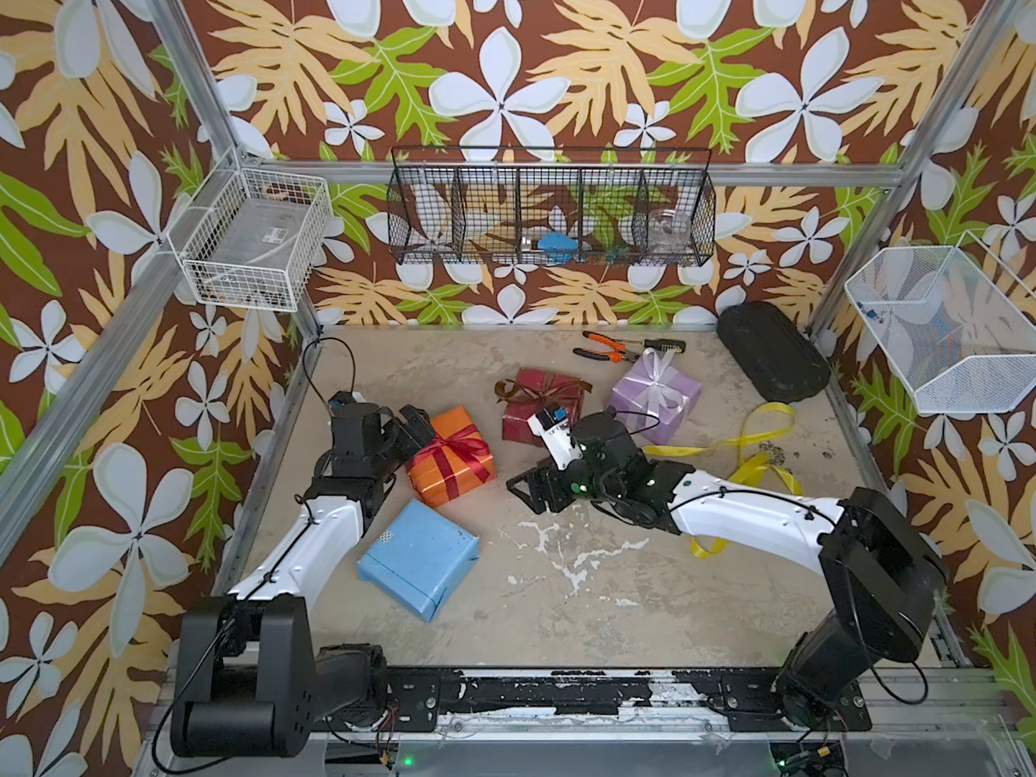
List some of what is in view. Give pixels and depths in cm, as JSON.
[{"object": "blue gift box", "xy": [419, 559], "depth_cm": 82.3}, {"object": "white ribbon bow", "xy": [657, 369], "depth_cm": 103.2}, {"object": "orange handled pliers", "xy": [619, 353], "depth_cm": 115.9}, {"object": "white wire basket", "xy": [251, 236], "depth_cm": 87.0}, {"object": "blue item in basket", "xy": [556, 245], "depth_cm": 96.1}, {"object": "black base rail", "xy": [519, 701], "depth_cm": 76.4}]
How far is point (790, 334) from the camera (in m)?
1.14
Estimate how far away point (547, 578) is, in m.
0.87
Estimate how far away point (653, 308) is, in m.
1.23
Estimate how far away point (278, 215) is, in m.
0.95
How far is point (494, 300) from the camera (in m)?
1.21
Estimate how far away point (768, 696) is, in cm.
75.7
